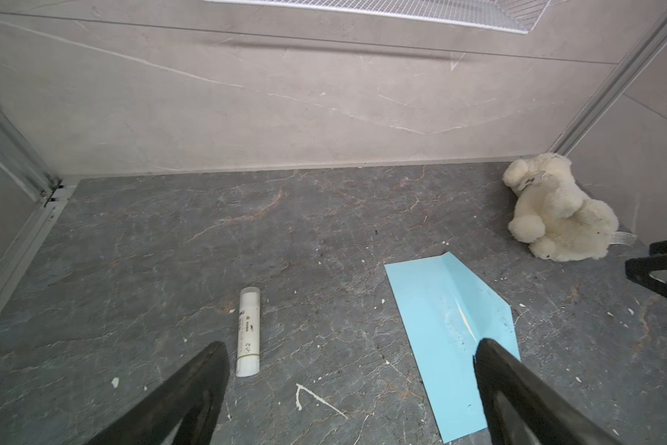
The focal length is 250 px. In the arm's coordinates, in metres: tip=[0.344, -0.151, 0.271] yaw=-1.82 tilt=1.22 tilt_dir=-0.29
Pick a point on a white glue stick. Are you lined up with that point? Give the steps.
White glue stick: pixel (248, 331)
Spot straight below the gripper: (322, 431)
Error right in the image ≈ -0.097 m
Error up in the image ≈ 0.088 m
Image right, in the arm's axes = (cos(yaw), sin(yaw)) = (cos(-1.82), sin(-1.82)) = (-0.247, -0.969)
Image up, in the arm's axes = (-sin(yaw), cos(yaw)) = (0.969, -0.247)
Move = error right * image right + error up * image up = -0.097 * (-0.247, -0.969) + 0.088 * (0.969, -0.247) = (0.109, 0.072) m
New position = tip + move = (0.344, -0.151) + (0.109, 0.072) = (0.453, -0.079) m
Length of the move = sqrt(0.109^2 + 0.072^2) = 0.131 m
Lined up (within 0.02 m)? 0.131 >= 0.02, so no
